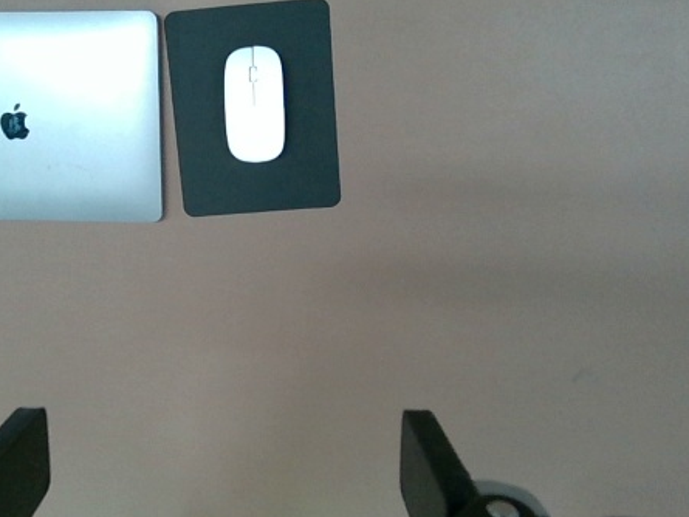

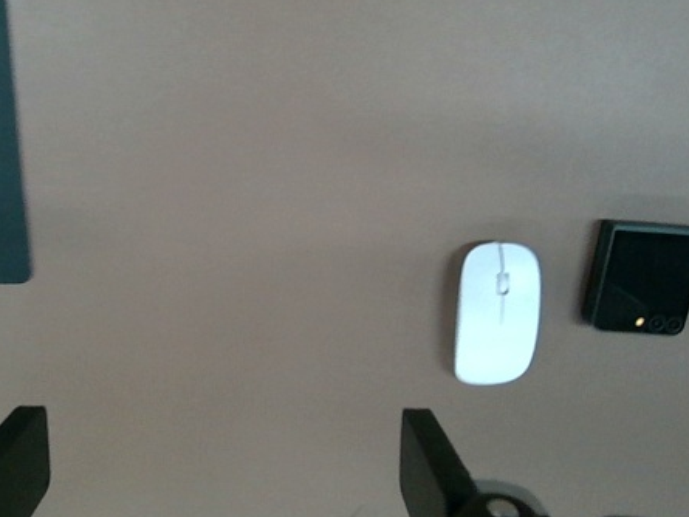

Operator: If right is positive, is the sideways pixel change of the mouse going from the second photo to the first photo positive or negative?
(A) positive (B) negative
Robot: B
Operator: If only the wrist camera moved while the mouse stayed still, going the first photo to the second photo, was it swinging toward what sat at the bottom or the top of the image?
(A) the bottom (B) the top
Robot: B
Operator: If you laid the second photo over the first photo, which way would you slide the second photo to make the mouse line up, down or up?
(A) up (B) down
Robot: A
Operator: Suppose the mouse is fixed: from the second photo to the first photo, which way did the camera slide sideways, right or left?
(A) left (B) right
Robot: B
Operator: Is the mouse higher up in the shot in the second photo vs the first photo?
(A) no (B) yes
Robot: A
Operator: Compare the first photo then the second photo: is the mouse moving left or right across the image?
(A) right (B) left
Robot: A
